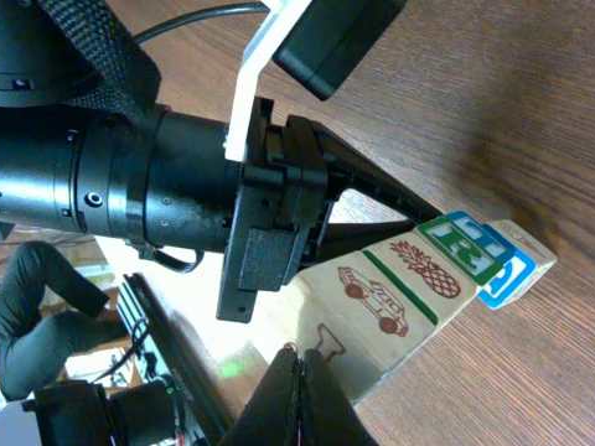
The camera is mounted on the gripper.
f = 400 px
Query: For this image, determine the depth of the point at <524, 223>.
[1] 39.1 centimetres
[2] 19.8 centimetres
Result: 2
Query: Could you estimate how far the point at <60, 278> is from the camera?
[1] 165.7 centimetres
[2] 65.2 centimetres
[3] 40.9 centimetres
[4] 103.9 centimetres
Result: 1
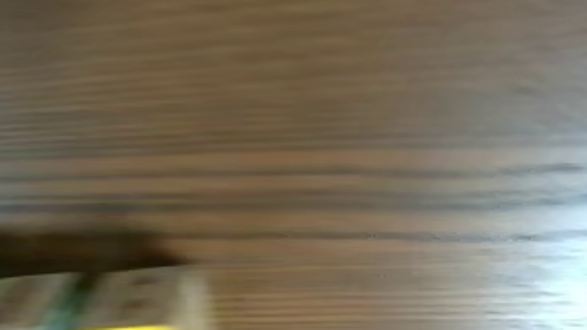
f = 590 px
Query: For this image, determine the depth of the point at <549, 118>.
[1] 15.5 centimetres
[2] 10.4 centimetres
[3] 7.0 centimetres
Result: 1
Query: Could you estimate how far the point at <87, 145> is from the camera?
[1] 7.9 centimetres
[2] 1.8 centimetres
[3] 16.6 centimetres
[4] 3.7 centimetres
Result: 3
